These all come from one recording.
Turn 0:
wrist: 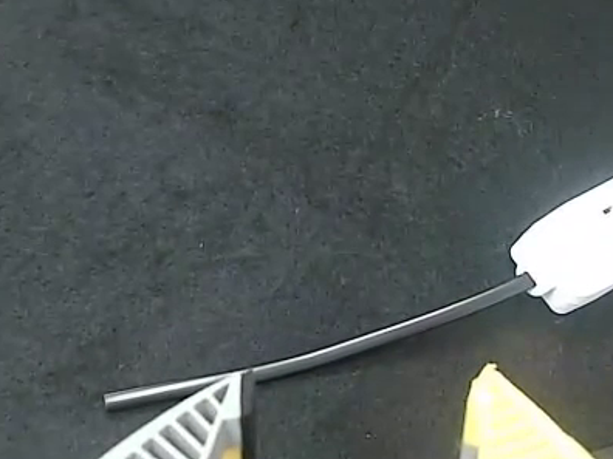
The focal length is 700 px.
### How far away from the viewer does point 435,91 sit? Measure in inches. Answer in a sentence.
Along the camera's viewing axis, point 435,91 is 10.3 inches out.

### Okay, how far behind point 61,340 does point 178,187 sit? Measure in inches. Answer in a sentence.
Subtracting the depth of point 61,340 from that of point 178,187 gives 1.2 inches.

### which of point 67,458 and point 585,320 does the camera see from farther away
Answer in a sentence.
Measured from the camera, the farther of point 67,458 and point 585,320 is point 585,320.

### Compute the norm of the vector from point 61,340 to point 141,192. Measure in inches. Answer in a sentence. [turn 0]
Point 141,192 lies at a distance from point 61,340 of about 2.1 inches.

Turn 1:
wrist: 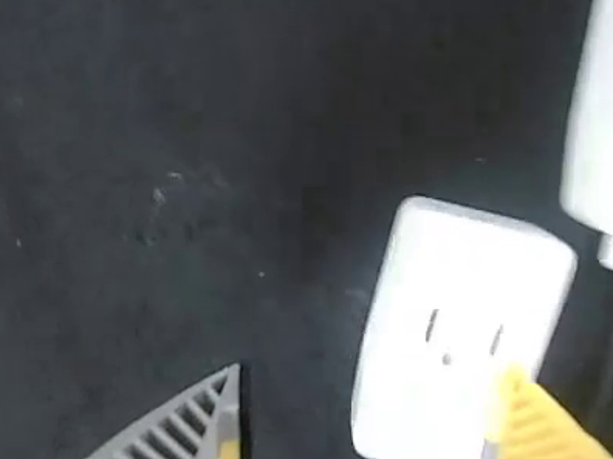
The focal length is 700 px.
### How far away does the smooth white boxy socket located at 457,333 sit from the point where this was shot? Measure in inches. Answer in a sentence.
Measured from the camera, the smooth white boxy socket located at 457,333 is 4.6 inches away.

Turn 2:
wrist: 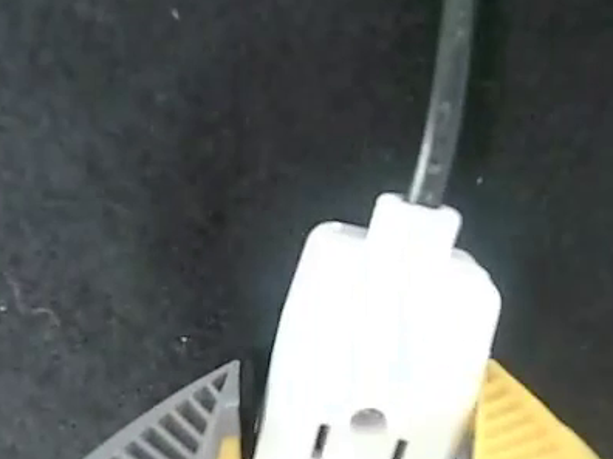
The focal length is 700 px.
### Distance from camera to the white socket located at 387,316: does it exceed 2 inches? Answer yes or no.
Yes.

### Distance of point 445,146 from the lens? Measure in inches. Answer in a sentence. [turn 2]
The depth of point 445,146 is 4.0 inches.

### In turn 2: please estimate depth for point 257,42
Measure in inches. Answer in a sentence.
Point 257,42 sits 4.1 inches from the camera.

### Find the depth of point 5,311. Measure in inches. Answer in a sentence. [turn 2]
Seen from the camera, point 5,311 lies at a depth of 4.5 inches.

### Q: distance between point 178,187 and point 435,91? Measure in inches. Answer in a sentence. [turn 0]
The estimated distance from point 435,91 to point 178,187 is 4.0 inches.

